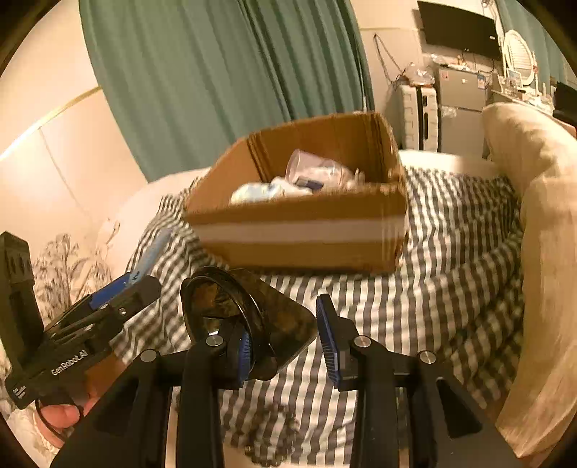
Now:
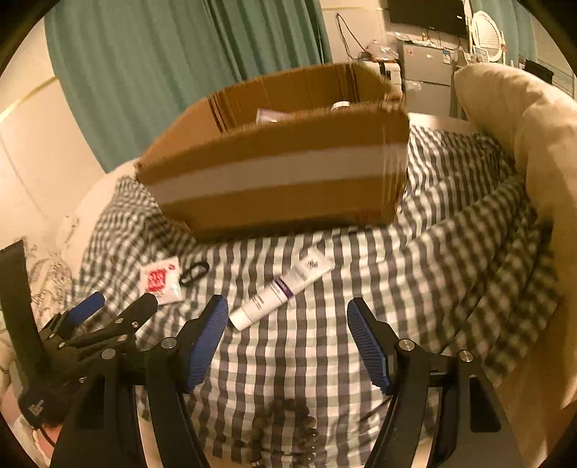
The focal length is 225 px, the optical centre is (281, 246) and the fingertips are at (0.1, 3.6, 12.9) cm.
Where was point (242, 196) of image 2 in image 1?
[267, 245]
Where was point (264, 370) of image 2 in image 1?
[270, 379]
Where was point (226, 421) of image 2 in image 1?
[233, 414]
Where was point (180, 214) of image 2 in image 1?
[217, 249]
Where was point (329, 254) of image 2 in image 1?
[334, 297]
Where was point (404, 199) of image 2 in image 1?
[409, 252]
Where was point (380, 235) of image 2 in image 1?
[380, 284]
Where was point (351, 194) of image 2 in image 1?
[356, 252]
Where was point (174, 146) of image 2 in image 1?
[213, 188]
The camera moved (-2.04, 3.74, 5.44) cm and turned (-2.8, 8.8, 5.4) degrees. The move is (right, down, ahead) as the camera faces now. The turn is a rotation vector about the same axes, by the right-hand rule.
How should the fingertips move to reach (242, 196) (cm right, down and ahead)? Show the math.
In image 1: (267, 245)
Lens distortion: small
Without the rotation = (267, 245) rotated by (2.8, -8.8, -5.4) degrees = (231, 237)
Parallax in y = 237 - 196 = 41 px
Pixels from centre = 237 - 246 = -9 px
Depth = (focal length × move down - pixels from centre × move ahead) / parallax = (225 × 3.74 - (-9) × 5.44) / 41 = (841.5 - (-48.96)) / 41 = 890.46 / 41 = 21.7 cm
Right of the camera = (x - centre x) × depth / focal length = (242 - 281) × 21.7 / 225 = -3.8 cm
Down from the camera = (y - centre y) × depth / focal length = (196 - 246) × 21.7 / 225 = -4.8 cm
From the fingertips = (right, down, depth) - fingertips = (-3.8, -4.8, 21.7) - (0.1, 3.6, 12.9) = (-3.9, -8.4, 8.8) cm
If I closed now, would that point be between the fingertips? no
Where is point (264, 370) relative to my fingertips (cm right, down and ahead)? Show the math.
In image 1: (270, 379)
Lens distortion: too large to triangulate
Depth ≈ 18.0 cm
Right of the camera ≈ -1.5 cm
Down from the camera ≈ 11.2 cm
From the fingertips = (right, down, depth) - fingertips = (-1.5, 11.2, 18.0) - (0.1, 3.6, 12.9) = (-1.6, 7.6, 5.1) cm
If I closed now, would that point be between the fingertips? no
